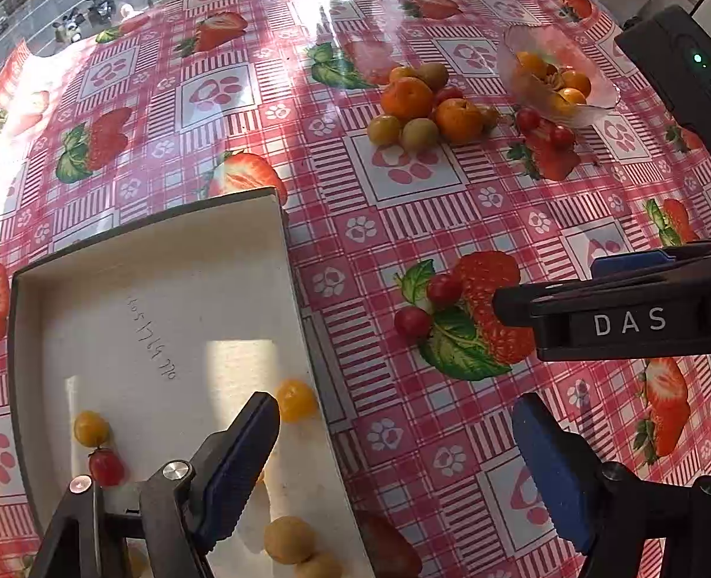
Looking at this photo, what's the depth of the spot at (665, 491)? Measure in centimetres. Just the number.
5.1

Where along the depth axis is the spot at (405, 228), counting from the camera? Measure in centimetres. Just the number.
23.3

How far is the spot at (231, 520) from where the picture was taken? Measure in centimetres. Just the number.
7.4

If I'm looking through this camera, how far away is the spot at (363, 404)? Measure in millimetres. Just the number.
196

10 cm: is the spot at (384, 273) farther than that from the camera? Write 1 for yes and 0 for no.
1

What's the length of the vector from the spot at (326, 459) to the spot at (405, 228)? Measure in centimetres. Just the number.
14.9

